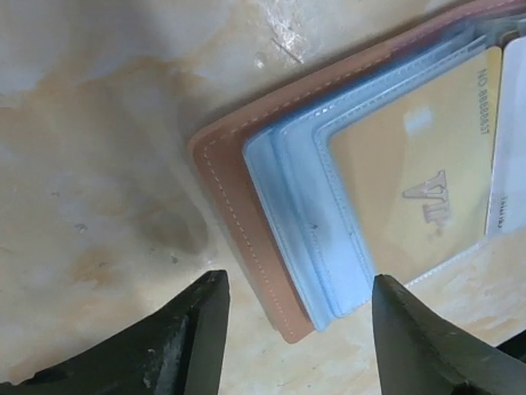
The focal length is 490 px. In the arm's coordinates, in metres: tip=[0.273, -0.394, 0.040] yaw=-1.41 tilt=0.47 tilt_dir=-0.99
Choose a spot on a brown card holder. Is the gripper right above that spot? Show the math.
Brown card holder: at (216, 144)
Going straight down, the gripper lands at: (282, 265)
Gap right in the picture ≈ -0.016 m
Gap up in the picture ≈ 0.045 m
Picture right, in the arm's axes = (cos(yaw), sin(yaw)) = (cos(-1.41), sin(-1.41)) = (0.160, -0.987)
Picture up, in the arm's axes = (-sin(yaw), cos(yaw)) = (0.987, 0.160)
Move = gap right × picture right + gap up × picture up = -0.016 × (0.160, -0.987) + 0.045 × (0.987, 0.160) = (0.042, 0.023) m
Goal = tip + move = (0.273, -0.394) + (0.042, 0.023) = (0.315, -0.371) m
Distance to move = √(0.042² + 0.023²) = 0.048 m
Lined up (within 0.02 m)? 0.048 ≥ 0.02, so no
